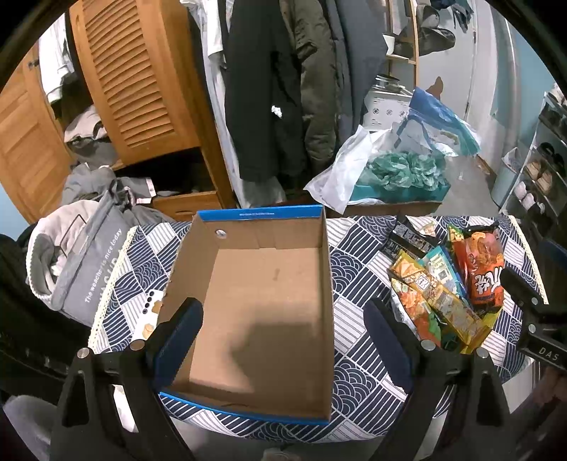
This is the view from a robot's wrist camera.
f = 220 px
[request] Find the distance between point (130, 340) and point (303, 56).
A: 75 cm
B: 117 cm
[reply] A
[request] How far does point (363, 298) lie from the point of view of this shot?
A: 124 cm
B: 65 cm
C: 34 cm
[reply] C
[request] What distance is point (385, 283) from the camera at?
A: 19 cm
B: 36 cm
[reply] B
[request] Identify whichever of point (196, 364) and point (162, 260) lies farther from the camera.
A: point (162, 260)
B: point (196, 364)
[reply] A
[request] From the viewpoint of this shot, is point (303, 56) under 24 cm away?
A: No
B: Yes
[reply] A
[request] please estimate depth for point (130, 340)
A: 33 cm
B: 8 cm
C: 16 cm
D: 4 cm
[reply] A
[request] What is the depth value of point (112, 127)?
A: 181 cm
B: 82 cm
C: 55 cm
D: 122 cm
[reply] C
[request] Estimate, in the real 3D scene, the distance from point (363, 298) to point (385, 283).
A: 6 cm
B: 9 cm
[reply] A
